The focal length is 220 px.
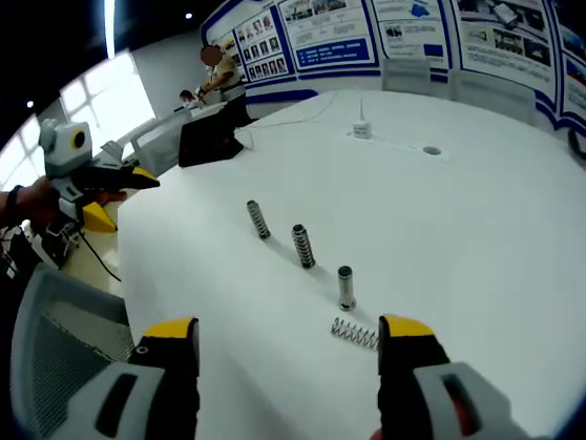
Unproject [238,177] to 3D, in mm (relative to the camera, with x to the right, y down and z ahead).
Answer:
(-117, -91, 463)

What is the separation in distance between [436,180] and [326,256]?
0.756 feet

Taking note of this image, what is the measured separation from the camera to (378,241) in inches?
9.80

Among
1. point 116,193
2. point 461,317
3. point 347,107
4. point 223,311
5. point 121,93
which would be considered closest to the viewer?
point 461,317

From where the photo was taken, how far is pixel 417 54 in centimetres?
130.2

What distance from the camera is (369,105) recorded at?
694 millimetres

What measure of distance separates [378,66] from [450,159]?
2.01 meters

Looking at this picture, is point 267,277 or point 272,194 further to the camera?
point 272,194

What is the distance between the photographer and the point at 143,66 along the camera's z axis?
8.894 feet

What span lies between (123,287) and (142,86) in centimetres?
451.6

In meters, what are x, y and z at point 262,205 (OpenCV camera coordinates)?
(-0.051, -0.024, 0.362)

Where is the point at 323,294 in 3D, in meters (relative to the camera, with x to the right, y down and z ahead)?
(0.032, 0.076, 0.215)

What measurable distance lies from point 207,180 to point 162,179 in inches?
10.02

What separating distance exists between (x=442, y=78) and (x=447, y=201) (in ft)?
6.29

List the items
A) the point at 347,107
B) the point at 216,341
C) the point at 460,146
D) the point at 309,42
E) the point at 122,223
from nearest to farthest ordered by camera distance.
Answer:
the point at 216,341 → the point at 460,146 → the point at 122,223 → the point at 347,107 → the point at 309,42

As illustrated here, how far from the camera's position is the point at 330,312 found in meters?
0.20

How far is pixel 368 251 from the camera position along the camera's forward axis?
0.24m

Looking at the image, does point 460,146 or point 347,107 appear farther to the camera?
point 347,107

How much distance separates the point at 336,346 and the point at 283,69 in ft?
10.68

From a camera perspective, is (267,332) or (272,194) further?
(272,194)

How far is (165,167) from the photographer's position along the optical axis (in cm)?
121.7

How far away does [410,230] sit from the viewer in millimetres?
247

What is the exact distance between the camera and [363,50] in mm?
1654
